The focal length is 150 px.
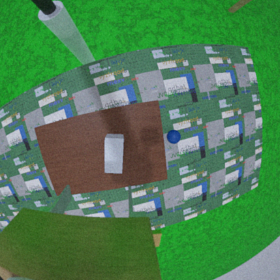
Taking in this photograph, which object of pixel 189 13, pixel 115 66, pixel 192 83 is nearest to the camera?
pixel 115 66

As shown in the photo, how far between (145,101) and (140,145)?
12.4cm

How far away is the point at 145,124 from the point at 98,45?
1054mm

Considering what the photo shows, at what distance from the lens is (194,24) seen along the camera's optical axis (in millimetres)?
1077

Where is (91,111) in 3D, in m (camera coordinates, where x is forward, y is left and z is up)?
(0.381, 0.131, 0.081)

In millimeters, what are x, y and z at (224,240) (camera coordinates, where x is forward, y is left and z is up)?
(1798, -1533, -1668)

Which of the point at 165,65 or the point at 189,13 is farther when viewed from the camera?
the point at 189,13

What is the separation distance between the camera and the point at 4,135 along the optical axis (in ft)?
1.145

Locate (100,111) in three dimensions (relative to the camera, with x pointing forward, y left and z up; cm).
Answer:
(38.4, 10.6, 7.8)

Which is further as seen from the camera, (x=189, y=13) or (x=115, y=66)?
(x=189, y=13)

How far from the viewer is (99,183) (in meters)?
0.426

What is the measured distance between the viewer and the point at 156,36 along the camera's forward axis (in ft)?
3.524

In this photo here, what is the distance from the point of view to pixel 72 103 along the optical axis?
14.50 inches

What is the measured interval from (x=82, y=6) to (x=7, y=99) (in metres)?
1.196

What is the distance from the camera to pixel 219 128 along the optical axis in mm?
439

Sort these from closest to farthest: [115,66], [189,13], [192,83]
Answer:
[115,66] → [192,83] → [189,13]

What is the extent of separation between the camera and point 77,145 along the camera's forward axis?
39.3cm

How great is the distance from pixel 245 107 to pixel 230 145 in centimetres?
15.6

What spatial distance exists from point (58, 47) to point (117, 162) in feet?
4.188

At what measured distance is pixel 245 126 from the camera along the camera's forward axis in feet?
1.486

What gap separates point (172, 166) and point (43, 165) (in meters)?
0.412

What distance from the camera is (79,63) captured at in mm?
1045
